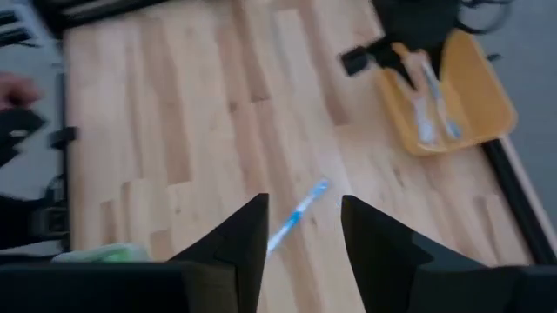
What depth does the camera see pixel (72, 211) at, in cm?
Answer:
51.1 cm
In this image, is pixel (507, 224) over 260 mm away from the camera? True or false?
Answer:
True
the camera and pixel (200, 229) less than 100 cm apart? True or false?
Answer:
True
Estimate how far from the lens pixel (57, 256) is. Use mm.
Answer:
446 mm
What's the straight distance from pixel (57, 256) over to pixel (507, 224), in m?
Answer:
0.708 m
